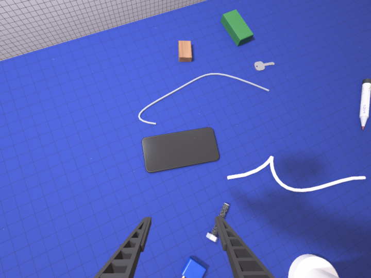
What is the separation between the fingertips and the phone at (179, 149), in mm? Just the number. 270
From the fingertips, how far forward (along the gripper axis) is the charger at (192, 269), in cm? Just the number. 18.2
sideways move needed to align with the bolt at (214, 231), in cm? right: 5.8
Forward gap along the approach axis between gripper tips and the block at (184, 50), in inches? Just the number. 13.6
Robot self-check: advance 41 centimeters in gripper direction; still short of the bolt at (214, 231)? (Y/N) N
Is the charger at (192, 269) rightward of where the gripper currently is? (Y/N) Y
